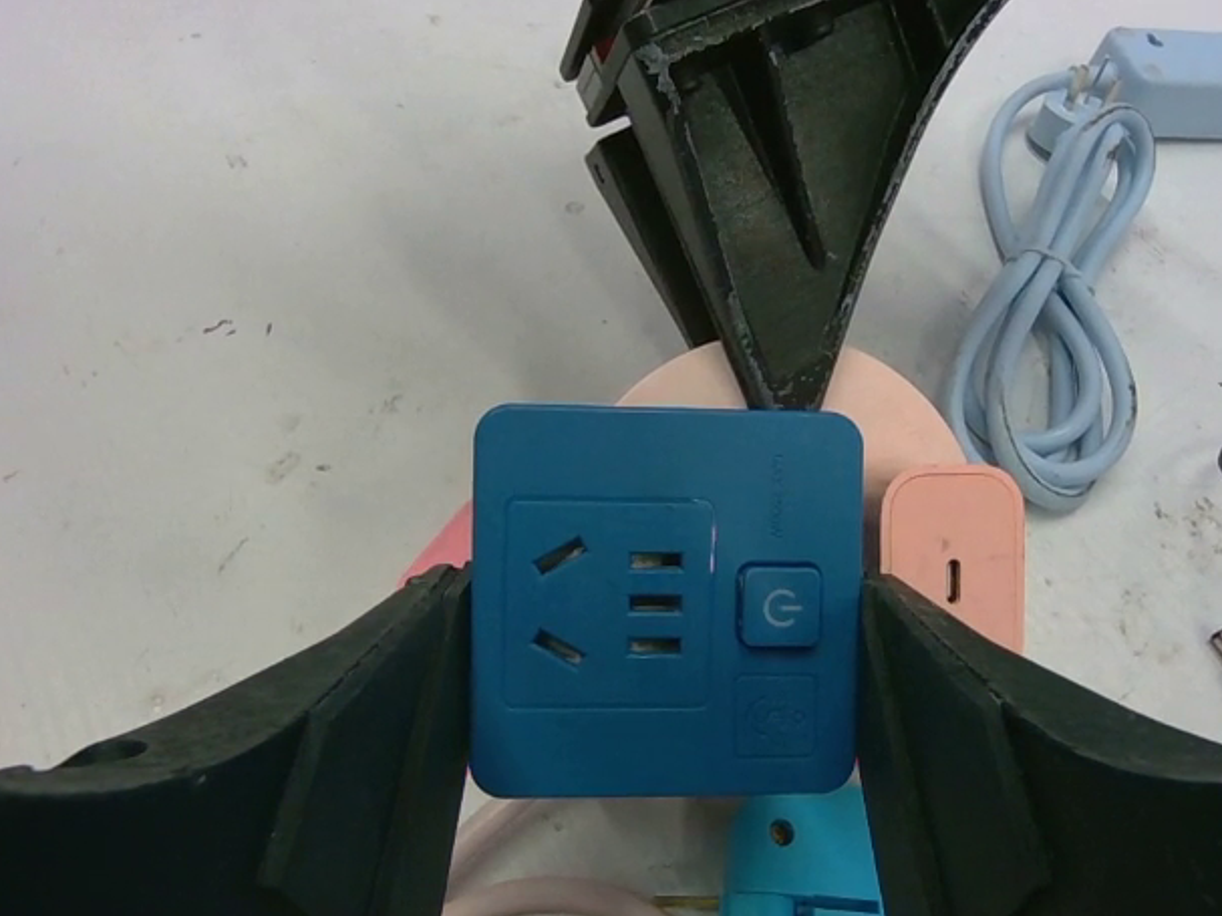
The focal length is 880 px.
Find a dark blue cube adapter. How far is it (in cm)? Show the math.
Position in the image: (665, 520)
Edges: (666, 409), (666, 794)
Apparent span = 794 - 409 = 385 px
Actual span ≈ 5.6 cm
Distance from the camera = focal length × actual span / apparent span = 880 × 5.6 / 385 = 12.8 cm
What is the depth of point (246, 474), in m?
0.254
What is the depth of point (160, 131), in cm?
33.1
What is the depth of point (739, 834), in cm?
20.3
